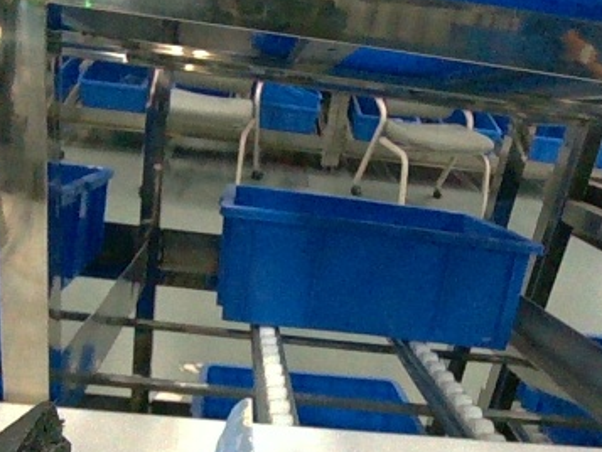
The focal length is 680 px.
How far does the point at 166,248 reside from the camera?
1.256 m

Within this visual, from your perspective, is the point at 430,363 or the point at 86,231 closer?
the point at 430,363

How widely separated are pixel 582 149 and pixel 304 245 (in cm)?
53.3

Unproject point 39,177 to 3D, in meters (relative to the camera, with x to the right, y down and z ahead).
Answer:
(-0.185, -0.034, 0.478)

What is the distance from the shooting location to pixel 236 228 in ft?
3.104

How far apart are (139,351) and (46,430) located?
1263mm

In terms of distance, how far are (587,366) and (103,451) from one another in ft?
2.308

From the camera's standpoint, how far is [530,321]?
1109 mm

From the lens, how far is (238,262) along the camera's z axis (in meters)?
0.959

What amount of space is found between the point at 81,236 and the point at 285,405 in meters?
0.505

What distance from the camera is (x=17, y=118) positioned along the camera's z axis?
46.3 cm

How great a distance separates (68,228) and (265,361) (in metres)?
0.352

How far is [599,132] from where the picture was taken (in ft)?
3.760

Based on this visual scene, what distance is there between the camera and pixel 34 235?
0.491 m

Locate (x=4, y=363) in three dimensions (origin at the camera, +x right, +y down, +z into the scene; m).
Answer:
(-0.235, 0.109, 0.522)

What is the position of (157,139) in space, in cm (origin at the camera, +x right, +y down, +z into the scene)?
(-24.7, -14.7, 117.0)

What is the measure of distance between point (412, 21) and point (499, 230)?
73.6 cm

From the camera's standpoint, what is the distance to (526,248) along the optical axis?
990 millimetres

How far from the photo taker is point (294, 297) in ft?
3.207
